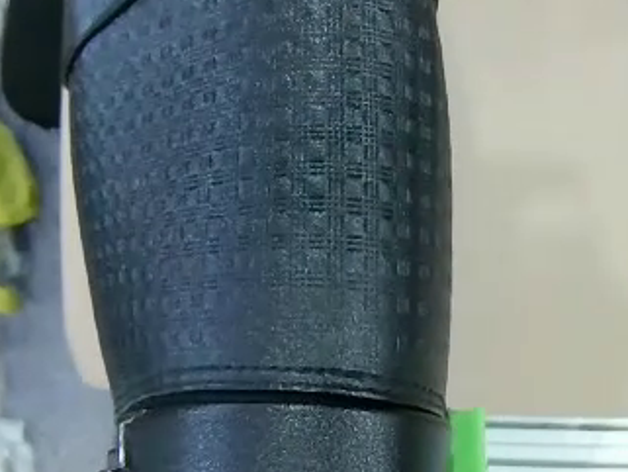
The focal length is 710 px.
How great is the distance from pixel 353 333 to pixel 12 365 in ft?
5.438

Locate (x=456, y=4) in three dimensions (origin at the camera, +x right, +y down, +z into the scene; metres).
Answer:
(0.075, -0.127, 0.371)

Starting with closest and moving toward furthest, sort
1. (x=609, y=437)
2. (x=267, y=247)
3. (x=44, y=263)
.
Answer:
(x=267, y=247) → (x=609, y=437) → (x=44, y=263)

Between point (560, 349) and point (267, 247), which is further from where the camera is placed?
point (560, 349)

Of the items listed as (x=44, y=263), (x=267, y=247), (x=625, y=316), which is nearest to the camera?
(x=267, y=247)

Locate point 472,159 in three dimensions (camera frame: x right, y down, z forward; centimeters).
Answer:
(8.4, -4.1, 37.3)

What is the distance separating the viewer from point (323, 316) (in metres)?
0.103

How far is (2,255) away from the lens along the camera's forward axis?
1434 millimetres

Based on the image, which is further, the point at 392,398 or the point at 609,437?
the point at 609,437

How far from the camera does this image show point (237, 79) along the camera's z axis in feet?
0.346

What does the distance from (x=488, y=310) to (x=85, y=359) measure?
0.259m

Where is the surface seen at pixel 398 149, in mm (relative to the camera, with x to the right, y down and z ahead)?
(13, -13, 108)

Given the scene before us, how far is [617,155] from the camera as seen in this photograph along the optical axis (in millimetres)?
351

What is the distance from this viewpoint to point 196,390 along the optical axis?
0.104m

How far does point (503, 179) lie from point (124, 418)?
293mm

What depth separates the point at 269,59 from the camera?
105 mm

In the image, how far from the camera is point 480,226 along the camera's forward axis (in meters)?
0.373

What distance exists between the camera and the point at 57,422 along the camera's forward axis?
1538 millimetres

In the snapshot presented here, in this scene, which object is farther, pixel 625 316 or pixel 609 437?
pixel 609 437

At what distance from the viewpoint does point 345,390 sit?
10.3cm

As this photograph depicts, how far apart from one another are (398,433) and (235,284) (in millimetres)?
33

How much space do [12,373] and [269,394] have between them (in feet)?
5.438

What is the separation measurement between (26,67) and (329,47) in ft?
3.455
